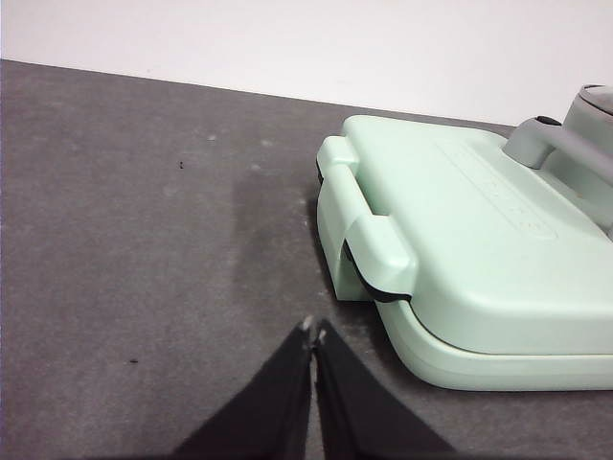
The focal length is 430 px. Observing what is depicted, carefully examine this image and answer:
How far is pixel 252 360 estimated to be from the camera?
25.6cm

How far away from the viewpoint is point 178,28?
617 mm

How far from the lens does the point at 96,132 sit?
1.532ft

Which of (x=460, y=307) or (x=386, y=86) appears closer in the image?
(x=460, y=307)

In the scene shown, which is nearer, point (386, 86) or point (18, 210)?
point (18, 210)

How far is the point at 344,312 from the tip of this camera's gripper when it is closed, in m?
0.183

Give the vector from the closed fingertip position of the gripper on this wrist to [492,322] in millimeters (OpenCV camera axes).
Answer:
(82, 13, 80)

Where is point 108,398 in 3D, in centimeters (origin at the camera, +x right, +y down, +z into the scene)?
(-10.4, 8.5, 22.2)

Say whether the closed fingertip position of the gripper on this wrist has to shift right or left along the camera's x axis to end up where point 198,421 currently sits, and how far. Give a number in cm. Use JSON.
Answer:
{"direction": "left", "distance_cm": 5.9}

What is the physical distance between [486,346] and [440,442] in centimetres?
15.6

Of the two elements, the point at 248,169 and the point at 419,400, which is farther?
the point at 248,169

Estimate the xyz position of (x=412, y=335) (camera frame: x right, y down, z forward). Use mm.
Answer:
(51, 55, 226)

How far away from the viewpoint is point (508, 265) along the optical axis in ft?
0.742

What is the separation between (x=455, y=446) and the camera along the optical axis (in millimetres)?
235

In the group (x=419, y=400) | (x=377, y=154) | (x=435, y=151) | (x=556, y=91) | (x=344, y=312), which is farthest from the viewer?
(x=556, y=91)

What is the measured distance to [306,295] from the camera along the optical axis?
0.311 metres

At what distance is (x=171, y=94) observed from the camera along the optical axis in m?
0.610

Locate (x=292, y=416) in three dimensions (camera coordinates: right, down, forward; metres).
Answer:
(-0.004, 0.036, 0.085)

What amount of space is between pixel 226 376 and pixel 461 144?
0.881ft

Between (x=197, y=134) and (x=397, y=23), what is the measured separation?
369 mm

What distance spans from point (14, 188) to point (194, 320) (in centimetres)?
21.0

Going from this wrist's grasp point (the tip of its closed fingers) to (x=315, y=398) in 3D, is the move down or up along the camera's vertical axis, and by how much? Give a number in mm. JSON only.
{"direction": "down", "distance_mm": 62}

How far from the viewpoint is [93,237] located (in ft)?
1.058

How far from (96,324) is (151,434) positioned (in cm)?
8.2

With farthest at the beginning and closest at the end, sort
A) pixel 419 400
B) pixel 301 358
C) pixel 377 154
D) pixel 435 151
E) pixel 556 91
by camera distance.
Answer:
pixel 556 91
pixel 435 151
pixel 377 154
pixel 419 400
pixel 301 358

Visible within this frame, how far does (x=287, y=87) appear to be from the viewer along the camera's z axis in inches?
27.18

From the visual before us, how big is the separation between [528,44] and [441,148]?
0.500 m
